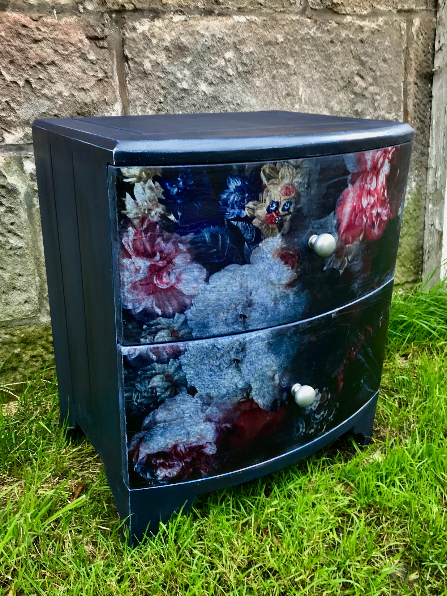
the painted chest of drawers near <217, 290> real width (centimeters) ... 49.2
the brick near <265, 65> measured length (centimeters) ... 53.6
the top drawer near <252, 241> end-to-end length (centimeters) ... 38.4
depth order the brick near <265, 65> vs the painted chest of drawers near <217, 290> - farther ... brick
